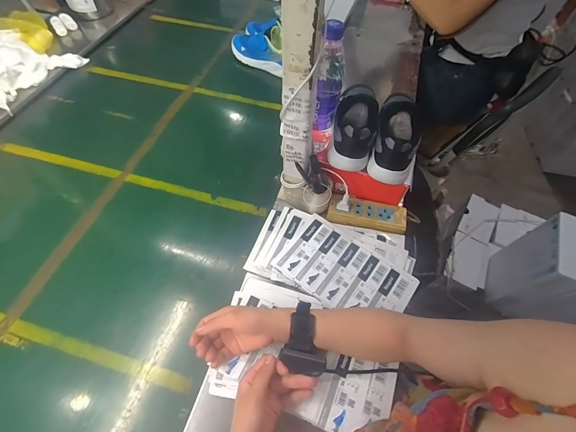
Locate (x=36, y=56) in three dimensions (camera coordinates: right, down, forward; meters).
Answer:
(-0.739, -0.467, 0.857)

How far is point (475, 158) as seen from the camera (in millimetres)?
1645

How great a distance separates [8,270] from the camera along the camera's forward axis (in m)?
0.837

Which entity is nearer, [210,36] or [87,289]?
[87,289]

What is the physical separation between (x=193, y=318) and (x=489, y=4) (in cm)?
93.4

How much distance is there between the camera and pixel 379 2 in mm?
1153

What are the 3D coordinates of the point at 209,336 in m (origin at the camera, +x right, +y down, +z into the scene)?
(-0.122, 0.188, 0.456)

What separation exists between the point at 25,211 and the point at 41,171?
0.145 meters

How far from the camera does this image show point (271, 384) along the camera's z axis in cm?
40.8

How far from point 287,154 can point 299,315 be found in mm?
267

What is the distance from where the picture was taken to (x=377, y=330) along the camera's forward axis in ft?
1.381

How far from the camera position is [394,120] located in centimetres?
52.9

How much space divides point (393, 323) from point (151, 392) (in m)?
0.398

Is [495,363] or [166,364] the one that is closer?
[495,363]

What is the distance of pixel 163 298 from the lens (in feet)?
1.850

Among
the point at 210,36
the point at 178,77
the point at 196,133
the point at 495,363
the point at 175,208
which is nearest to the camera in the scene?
the point at 495,363

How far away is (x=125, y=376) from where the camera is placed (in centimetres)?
48.0

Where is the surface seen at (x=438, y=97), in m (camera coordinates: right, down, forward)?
(0.486, -0.382, 0.945)

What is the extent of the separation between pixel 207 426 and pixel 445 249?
2.936 ft

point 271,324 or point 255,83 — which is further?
point 255,83

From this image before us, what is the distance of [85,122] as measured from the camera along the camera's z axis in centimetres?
79.2

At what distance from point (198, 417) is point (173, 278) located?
251mm

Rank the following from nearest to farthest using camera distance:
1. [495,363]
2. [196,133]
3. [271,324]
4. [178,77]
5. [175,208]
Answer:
[495,363] → [271,324] → [175,208] → [196,133] → [178,77]
